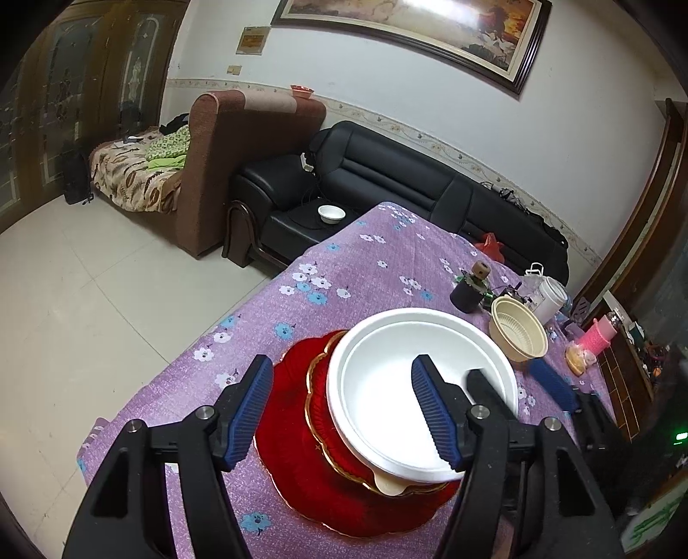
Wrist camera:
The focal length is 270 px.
At which pixel can you see a large red plate, and how far away, in cm?
(283, 434), 19 centimeters
How far is the table located at (374, 267) from where the picture was taken? Roughly is fine. Reply in plain English.
The depth is 46 centimeters.
distance from camera to the black sofa located at (408, 189)? Roughly is fine. Reply in plain English.
Its depth is about 144 centimeters.
